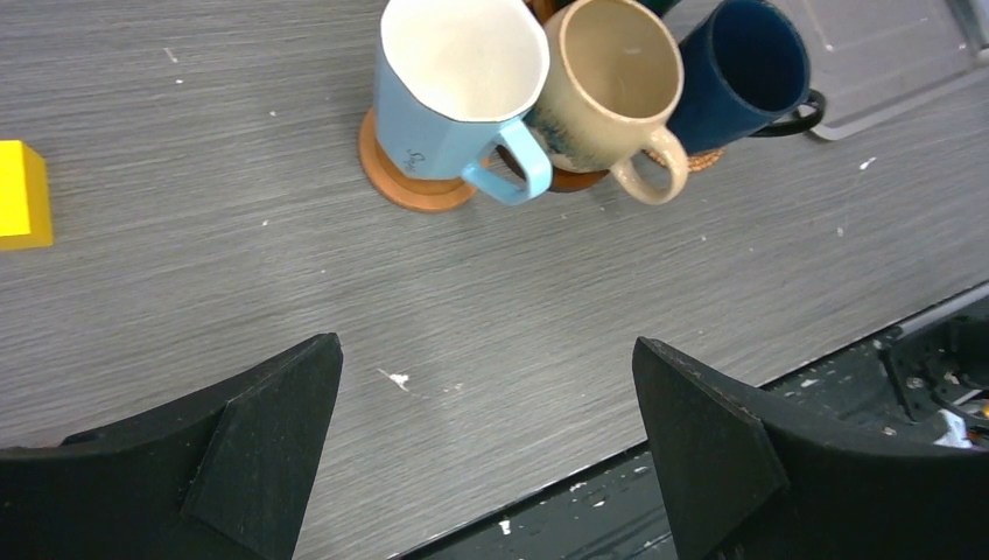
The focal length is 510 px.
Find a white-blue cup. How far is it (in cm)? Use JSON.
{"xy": [462, 70], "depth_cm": 23.9}
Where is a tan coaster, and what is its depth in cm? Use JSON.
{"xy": [416, 195], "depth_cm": 33.5}
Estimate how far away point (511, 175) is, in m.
0.37
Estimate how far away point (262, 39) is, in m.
0.33
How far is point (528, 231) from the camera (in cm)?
36.5
